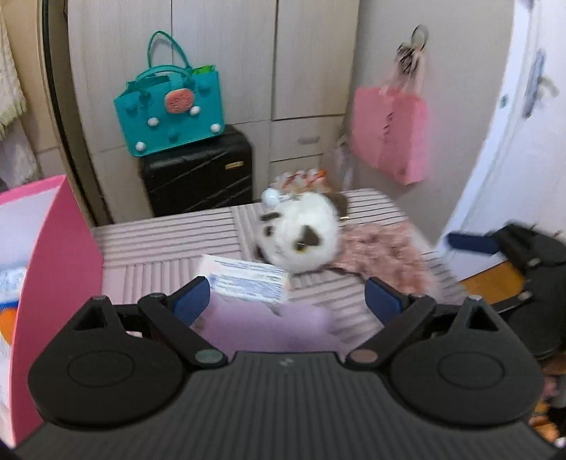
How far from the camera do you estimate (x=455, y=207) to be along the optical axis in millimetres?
657

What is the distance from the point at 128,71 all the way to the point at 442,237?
3.733 ft

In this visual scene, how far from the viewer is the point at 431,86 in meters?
0.631

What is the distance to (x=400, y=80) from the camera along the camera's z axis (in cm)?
70.9

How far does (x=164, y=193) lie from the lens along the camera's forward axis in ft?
2.366

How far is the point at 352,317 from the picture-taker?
225 mm

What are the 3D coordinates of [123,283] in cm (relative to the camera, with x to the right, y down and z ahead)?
(-16.4, 6.6, 22.6)

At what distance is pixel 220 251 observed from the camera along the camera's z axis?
273 mm

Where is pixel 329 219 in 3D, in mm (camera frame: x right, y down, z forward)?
(41, 1, 237)

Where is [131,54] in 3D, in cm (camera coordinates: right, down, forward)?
(-48.1, -51.2, 60.5)

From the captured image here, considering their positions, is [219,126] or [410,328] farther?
[219,126]

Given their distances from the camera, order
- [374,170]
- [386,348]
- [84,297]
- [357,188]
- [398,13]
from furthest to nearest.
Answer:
[357,188]
[374,170]
[398,13]
[84,297]
[386,348]

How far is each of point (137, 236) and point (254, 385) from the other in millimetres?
281

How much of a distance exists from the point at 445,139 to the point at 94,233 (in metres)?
0.830

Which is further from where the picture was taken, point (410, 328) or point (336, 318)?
point (336, 318)

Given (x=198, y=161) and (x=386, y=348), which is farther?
(x=198, y=161)

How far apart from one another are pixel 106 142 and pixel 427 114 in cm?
104.7

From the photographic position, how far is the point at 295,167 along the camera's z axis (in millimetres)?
1178

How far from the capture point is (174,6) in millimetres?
564

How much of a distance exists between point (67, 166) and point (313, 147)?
1.093 meters

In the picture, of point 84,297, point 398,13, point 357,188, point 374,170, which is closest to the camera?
point 84,297

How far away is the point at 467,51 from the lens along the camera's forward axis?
46.8cm

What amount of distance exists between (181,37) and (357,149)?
2.422ft
